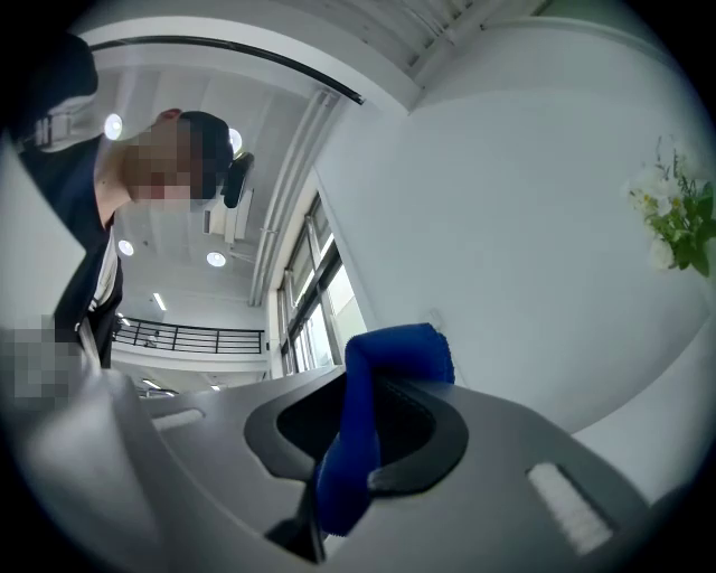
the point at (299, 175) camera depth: 2.87 m
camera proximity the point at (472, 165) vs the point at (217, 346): the point at (472, 165)
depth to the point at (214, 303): 4.33 m
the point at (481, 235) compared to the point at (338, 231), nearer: the point at (481, 235)
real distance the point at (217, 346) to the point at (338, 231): 5.04 m
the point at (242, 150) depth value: 2.55 m
